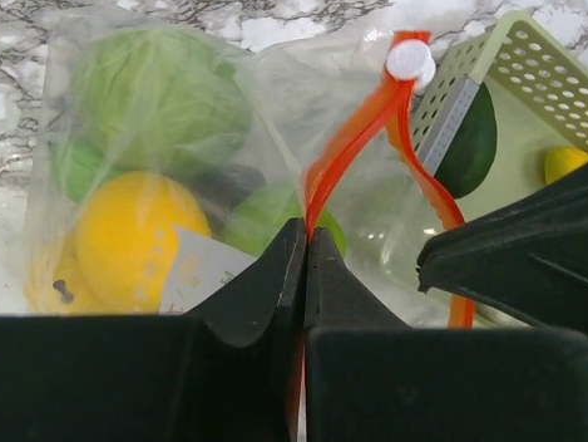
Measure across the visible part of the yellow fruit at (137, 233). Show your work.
Physical size ≈ 6.8 cm
Edges: (95, 293), (174, 182)
Apparent size = √((174 − 95)² + (293 − 182)²) = 136 px
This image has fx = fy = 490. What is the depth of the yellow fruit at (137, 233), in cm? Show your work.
Distance = focal length × physical size / apparent size = 490 × 6.8 / 136 = 24.5 cm
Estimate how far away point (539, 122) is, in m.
0.45
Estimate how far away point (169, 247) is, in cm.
24.3
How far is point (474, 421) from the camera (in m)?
0.03
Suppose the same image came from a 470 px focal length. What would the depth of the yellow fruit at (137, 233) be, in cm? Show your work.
Distance = focal length × physical size / apparent size = 470 × 6.8 / 136 = 23.5 cm
